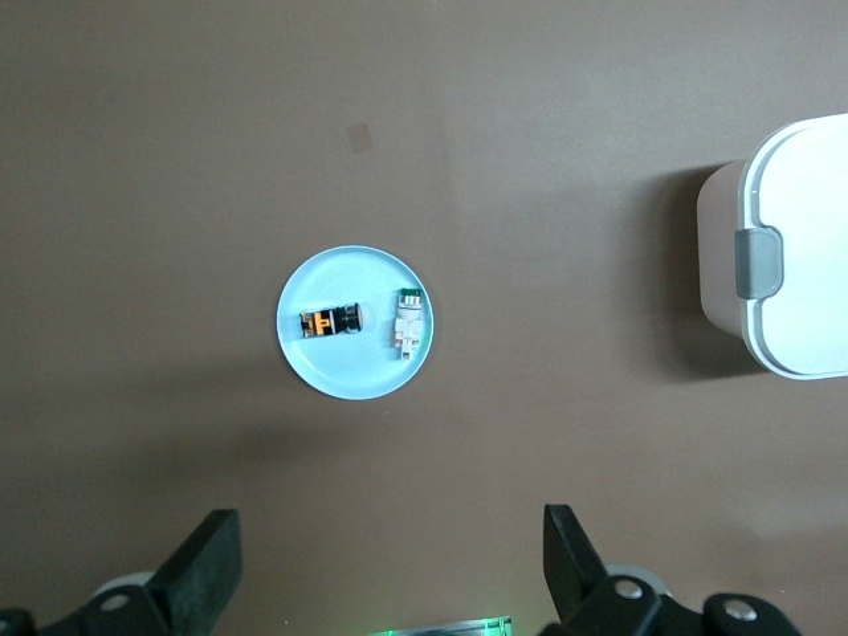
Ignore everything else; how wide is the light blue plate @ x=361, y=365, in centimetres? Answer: 18.6cm
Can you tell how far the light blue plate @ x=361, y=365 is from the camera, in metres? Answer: 0.629m
